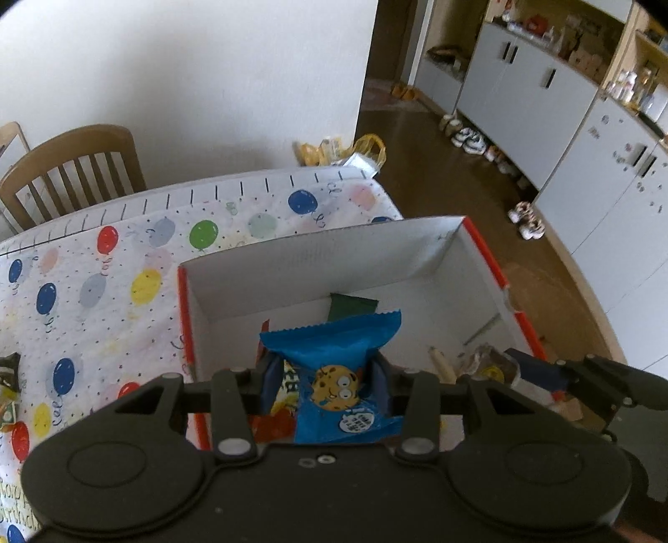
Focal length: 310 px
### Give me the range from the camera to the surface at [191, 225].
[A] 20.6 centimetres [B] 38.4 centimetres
B

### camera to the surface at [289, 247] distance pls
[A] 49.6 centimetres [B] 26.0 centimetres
B

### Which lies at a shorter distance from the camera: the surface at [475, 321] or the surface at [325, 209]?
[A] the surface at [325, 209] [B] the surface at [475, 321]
B

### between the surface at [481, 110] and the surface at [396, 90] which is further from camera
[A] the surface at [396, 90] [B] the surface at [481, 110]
A

